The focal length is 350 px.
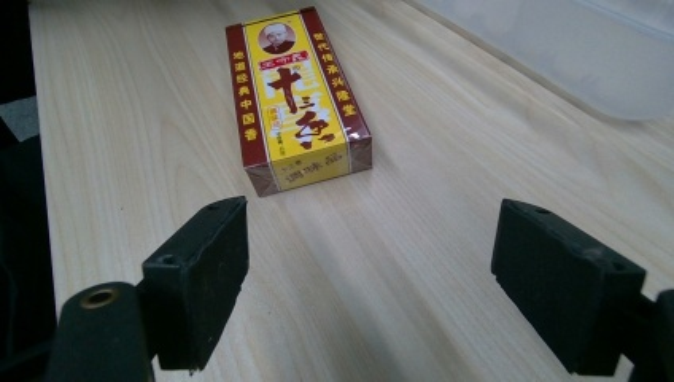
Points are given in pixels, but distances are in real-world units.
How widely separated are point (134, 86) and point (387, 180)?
0.184 meters

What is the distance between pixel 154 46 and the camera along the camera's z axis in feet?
0.838

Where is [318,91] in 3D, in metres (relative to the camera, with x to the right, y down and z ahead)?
(-0.009, -0.050, 0.174)

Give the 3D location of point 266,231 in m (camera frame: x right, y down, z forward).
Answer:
(-0.032, 0.019, 0.160)

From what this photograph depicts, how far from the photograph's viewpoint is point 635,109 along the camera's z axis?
0.539 feet

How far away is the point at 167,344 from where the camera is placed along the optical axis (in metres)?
0.066

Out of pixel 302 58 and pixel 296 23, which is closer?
pixel 302 58

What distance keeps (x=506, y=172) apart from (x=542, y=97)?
6.0 cm

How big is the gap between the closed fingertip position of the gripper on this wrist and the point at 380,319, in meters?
0.048

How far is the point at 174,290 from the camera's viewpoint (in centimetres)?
6.3

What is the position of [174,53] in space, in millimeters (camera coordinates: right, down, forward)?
(-118, -100, 249)

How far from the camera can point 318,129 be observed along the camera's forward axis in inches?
6.28

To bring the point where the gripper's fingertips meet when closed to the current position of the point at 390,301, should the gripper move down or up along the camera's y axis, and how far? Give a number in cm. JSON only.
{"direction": "down", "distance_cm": 3.7}

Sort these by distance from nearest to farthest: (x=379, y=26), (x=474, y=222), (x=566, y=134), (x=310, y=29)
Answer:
1. (x=474, y=222)
2. (x=566, y=134)
3. (x=310, y=29)
4. (x=379, y=26)

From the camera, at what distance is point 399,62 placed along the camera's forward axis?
21.9 cm

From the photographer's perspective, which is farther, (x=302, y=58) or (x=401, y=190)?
(x=302, y=58)

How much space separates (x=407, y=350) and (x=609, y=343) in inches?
2.83

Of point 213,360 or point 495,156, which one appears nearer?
point 213,360

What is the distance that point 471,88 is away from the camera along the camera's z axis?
0.201 m

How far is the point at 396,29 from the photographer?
9.42 inches

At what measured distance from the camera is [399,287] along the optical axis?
0.140 meters

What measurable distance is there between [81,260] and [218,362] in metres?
0.086

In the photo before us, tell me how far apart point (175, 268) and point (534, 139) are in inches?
6.98

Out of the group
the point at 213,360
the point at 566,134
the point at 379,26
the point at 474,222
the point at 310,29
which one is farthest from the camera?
the point at 379,26

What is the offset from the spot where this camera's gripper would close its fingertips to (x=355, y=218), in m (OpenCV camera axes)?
(0.000, 0.006, 0.047)

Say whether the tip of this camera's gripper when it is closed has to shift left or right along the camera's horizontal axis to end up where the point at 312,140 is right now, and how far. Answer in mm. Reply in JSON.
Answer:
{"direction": "left", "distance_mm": 20}

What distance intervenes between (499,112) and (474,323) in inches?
4.57
